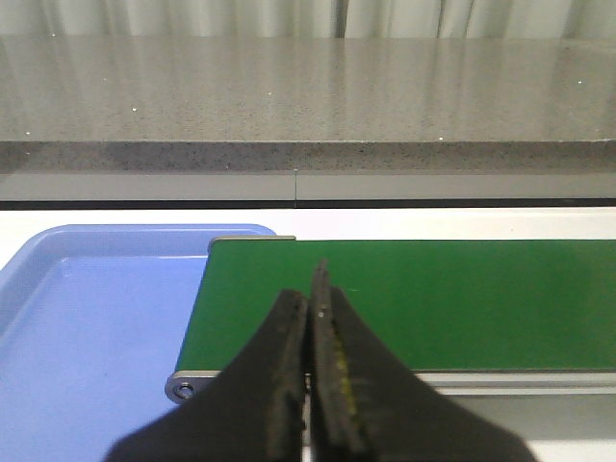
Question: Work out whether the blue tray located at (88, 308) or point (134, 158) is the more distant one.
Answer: point (134, 158)

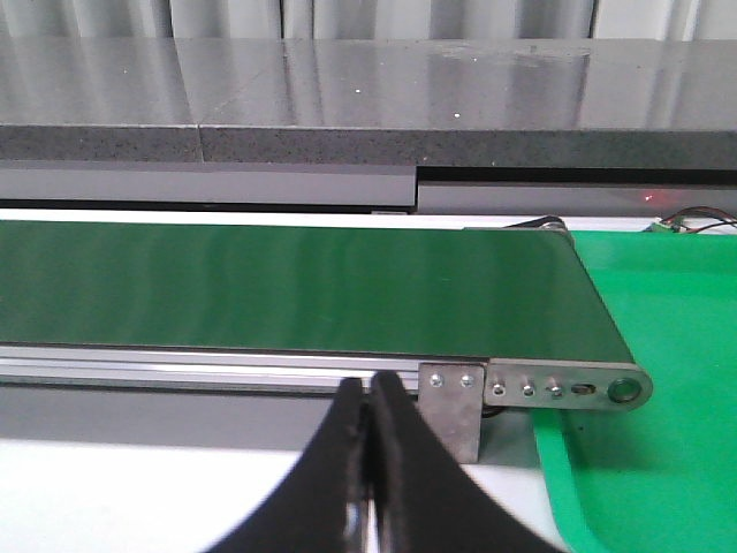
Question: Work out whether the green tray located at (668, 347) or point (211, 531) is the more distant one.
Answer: the green tray located at (668, 347)

